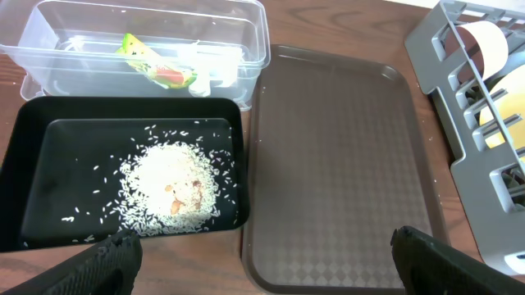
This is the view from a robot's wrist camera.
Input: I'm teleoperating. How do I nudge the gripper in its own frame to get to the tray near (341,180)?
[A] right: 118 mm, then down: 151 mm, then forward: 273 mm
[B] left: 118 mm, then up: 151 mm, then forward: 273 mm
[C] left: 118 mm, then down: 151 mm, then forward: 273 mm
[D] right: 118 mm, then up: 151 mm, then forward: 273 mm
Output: [A] right: 118 mm, then down: 151 mm, then forward: 273 mm
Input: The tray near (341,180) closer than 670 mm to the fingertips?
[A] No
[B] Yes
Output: [B] Yes
